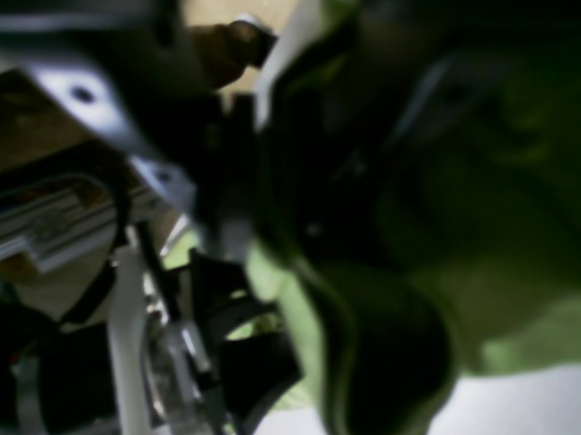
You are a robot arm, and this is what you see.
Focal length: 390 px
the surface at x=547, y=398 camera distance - 0.187 m
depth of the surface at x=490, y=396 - 0.208 m
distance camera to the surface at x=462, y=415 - 0.226 m
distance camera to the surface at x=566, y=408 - 0.182 m
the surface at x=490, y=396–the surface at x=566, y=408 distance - 0.032 m
